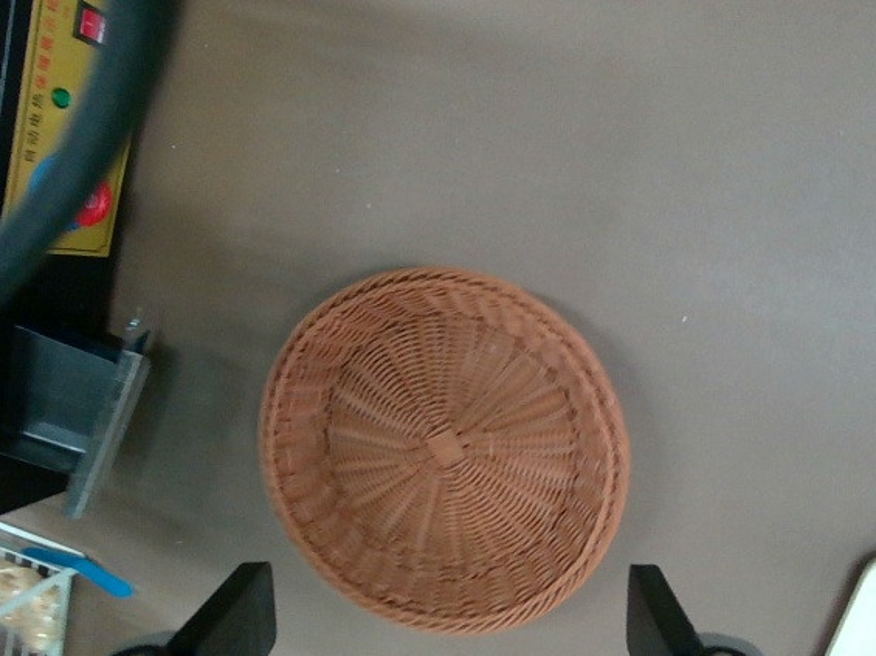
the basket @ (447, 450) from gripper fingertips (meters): 0.336
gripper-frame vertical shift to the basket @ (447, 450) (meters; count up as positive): -0.061
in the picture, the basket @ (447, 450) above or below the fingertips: above
